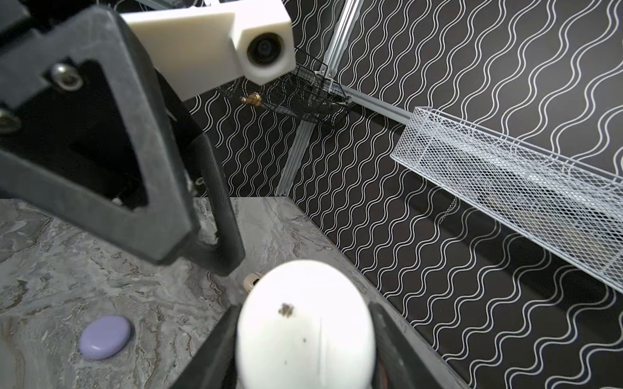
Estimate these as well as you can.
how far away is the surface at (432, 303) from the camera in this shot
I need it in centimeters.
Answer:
About 58.8 cm
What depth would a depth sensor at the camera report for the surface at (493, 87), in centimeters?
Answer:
About 50.7 cm
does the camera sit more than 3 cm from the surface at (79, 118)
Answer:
Yes
